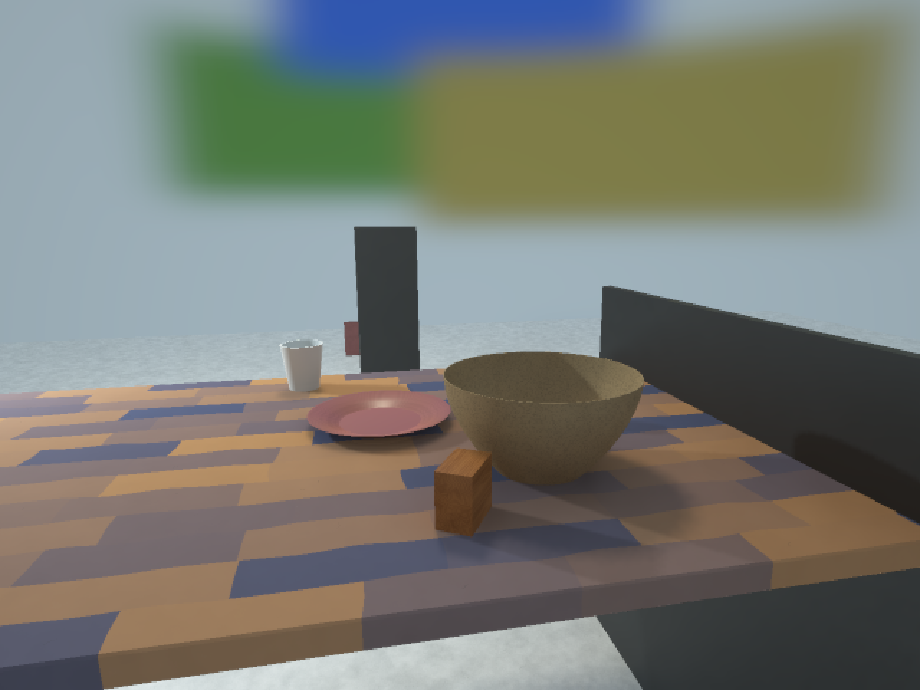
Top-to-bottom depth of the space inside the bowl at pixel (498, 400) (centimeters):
11.7 cm
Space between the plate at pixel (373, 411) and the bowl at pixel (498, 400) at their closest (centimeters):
7.7 cm
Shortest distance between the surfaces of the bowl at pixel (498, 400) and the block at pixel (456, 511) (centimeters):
2.1 cm
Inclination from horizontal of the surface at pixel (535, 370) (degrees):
74 deg
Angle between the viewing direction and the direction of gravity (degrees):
78 deg
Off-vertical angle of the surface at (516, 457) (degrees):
33 deg
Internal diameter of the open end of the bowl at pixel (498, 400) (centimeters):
23.9 cm
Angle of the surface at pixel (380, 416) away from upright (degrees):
90 deg
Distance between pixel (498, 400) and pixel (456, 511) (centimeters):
12.0 cm
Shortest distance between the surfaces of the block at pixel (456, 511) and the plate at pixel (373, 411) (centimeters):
17.3 cm
